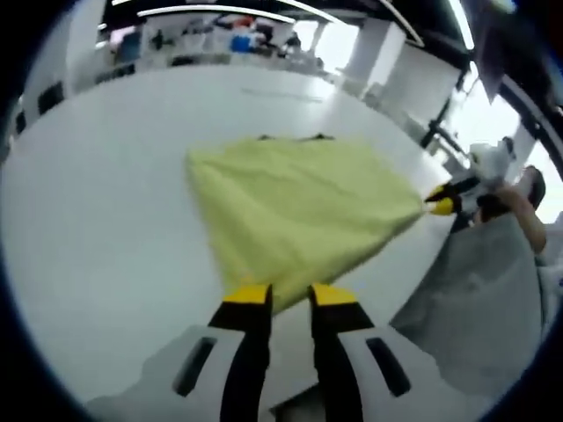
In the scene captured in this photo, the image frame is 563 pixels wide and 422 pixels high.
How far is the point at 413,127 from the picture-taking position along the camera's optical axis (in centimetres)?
176.4

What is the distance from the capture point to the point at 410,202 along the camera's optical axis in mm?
299

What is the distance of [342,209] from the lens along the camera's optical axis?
0.761 ft

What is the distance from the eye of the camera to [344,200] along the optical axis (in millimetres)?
245

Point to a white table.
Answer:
(98,219)

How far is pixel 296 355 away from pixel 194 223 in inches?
5.77

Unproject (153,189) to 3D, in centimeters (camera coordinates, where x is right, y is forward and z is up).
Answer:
(-15.3, 17.2, 1.9)

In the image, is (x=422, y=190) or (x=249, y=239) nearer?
(x=249, y=239)

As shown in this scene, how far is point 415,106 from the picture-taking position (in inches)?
122.35

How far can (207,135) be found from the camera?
0.864 ft

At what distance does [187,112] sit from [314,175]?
28.8 cm

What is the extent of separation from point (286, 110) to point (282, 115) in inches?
1.72

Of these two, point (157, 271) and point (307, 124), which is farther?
point (307, 124)

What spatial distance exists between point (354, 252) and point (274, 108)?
379mm

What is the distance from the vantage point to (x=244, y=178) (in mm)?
211

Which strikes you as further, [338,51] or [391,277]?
[338,51]

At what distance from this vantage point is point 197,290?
125mm

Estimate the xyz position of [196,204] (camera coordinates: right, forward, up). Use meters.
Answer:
(-0.094, 0.176, 0.002)
